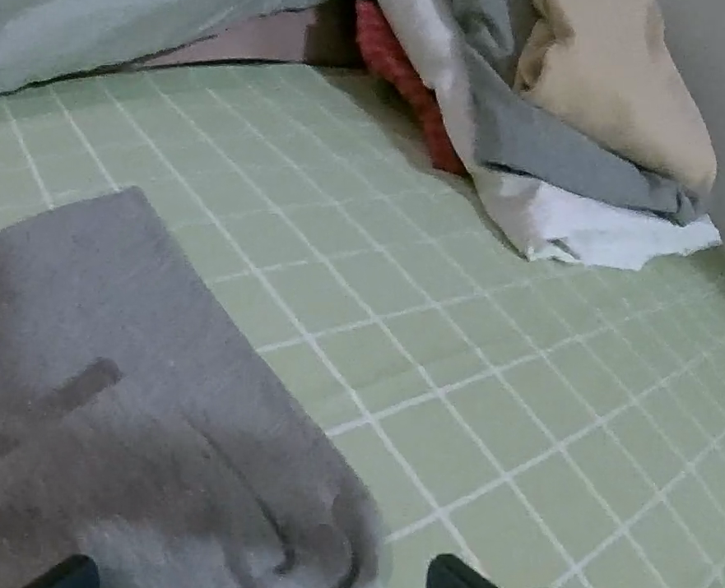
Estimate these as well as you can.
[request] distance camera point x=566, y=381
[A] 0.56m
[B] 0.30m
[reply] B
[request] Ranking point x=71, y=352 and point x=679, y=480 by distance from the camera, which comes out farther?
[A] point x=679, y=480
[B] point x=71, y=352
[reply] A
[request] Measure the straight-line distance from point x=679, y=480 to point x=485, y=423.
[A] 0.11m
[B] 0.35m
[C] 0.07m
[D] 0.20m
[reply] A
[request] Please report the distance between the lens and point x=129, y=295.
[A] 0.10m
[B] 0.16m
[C] 0.37m
[D] 0.24m
[reply] D
[request] In this image, is point x=485, y=423 over 0.4m away from the camera?
[A] No
[B] Yes
[reply] A
[request] How far is point x=85, y=344 from where the picture was taken?
[A] 0.11m
[B] 0.22m
[reply] B
